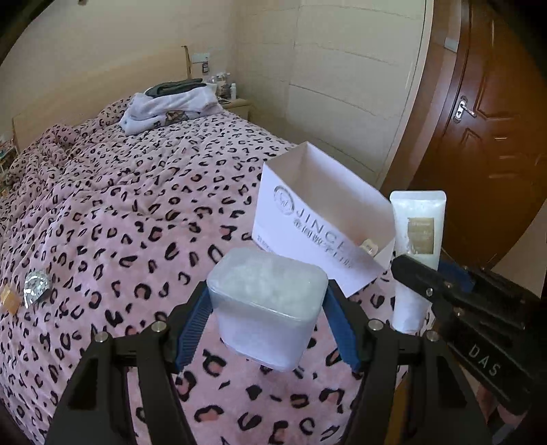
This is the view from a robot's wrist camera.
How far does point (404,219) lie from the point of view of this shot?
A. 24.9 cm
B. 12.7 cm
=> B
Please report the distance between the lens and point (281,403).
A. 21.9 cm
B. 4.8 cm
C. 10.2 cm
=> A
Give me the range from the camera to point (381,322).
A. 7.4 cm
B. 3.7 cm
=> A
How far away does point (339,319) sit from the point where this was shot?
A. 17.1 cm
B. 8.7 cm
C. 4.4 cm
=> B
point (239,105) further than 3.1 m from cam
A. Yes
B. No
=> B
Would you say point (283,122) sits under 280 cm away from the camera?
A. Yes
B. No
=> A
